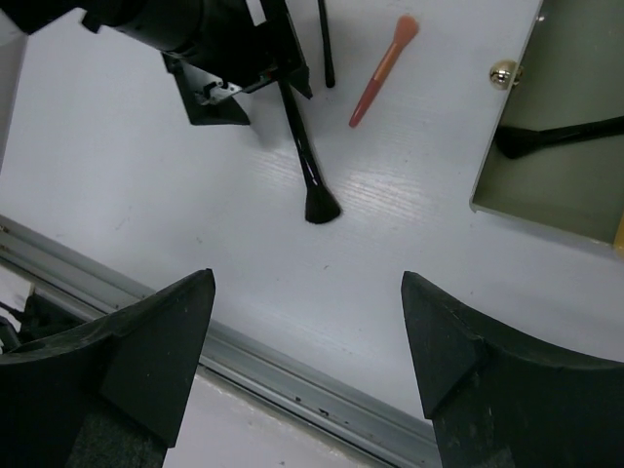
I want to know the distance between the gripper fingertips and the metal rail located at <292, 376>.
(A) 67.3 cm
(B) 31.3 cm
(B) 31.3 cm
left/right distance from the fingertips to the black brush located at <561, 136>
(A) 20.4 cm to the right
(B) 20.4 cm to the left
(A) 20.4 cm to the right
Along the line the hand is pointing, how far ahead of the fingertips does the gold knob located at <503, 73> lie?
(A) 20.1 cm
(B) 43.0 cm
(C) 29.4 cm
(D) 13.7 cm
(A) 20.1 cm
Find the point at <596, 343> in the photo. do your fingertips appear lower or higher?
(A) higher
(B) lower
(A) higher
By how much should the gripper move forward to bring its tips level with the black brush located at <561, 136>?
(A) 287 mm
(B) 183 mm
(B) 183 mm
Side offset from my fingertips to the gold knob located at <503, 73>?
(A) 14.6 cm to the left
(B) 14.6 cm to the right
(B) 14.6 cm to the right
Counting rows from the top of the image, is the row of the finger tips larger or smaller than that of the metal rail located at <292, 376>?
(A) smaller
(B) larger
(A) smaller
